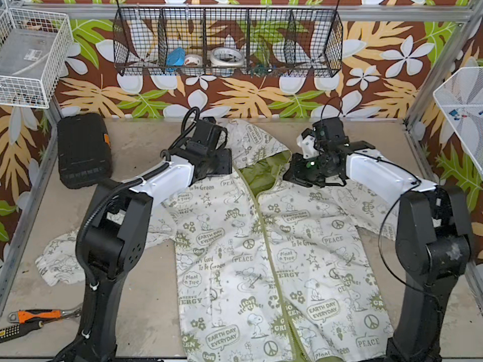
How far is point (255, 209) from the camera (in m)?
1.00
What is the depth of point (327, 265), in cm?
90.8
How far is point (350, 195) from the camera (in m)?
1.05
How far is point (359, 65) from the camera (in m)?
1.11
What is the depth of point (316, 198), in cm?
102.5
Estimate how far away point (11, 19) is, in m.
0.93
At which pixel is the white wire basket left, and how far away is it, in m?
(16, 55), 0.873 m
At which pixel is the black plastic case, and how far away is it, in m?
(83, 140), 1.106 m
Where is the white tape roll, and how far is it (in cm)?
(220, 56), 100.7 cm
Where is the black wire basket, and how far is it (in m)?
(253, 35), 0.995 m
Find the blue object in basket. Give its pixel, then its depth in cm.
(176, 57), 94.0 cm
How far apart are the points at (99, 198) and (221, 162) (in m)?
0.41
